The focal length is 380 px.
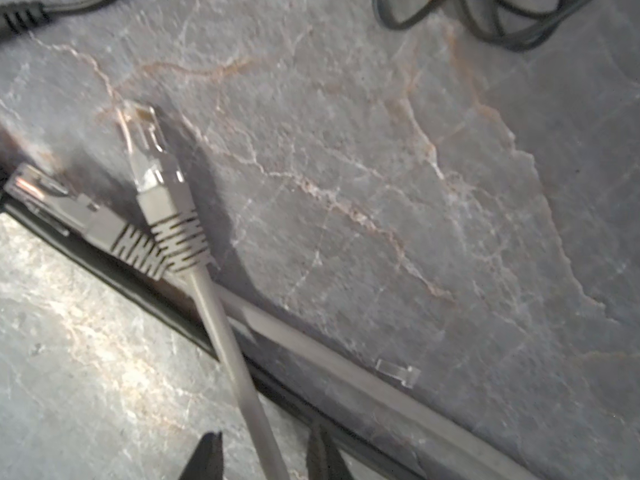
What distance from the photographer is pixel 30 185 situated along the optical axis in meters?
0.09

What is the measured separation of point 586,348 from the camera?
0.13 metres

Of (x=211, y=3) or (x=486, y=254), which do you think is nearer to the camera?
(x=211, y=3)

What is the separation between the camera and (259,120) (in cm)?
10.4

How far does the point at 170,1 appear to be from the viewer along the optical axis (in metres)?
0.10

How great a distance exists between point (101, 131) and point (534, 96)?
0.397 feet

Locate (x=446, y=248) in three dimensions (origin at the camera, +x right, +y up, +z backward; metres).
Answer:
(0.036, -0.002, -0.119)

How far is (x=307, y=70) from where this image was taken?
0.341ft

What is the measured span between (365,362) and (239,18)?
0.10m

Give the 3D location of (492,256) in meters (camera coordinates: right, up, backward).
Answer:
(0.050, -0.005, -0.121)

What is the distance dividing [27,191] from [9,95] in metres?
0.03

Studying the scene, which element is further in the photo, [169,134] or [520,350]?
[520,350]

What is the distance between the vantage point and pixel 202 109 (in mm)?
101

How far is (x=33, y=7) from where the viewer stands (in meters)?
0.09

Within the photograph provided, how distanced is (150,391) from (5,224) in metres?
0.06

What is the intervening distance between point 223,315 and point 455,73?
3.51 inches

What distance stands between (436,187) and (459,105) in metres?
0.02

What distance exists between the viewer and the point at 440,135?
11.3 centimetres

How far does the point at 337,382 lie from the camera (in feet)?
0.40

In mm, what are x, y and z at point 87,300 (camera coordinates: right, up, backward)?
(-70, -17, -105)

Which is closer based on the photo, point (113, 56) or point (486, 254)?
point (113, 56)
